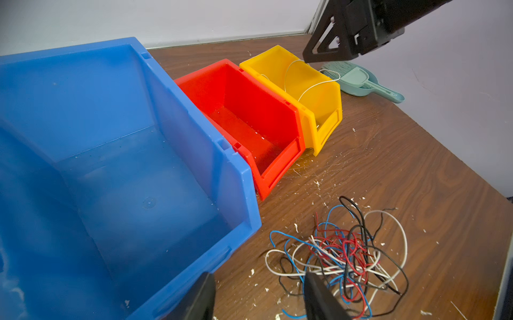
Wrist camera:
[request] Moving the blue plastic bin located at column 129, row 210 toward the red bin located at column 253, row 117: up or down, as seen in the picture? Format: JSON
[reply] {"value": "up"}
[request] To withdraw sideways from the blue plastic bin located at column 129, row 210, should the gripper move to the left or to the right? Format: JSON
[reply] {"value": "right"}
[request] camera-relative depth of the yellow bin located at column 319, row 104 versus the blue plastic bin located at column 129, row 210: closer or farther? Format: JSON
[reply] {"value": "farther"}
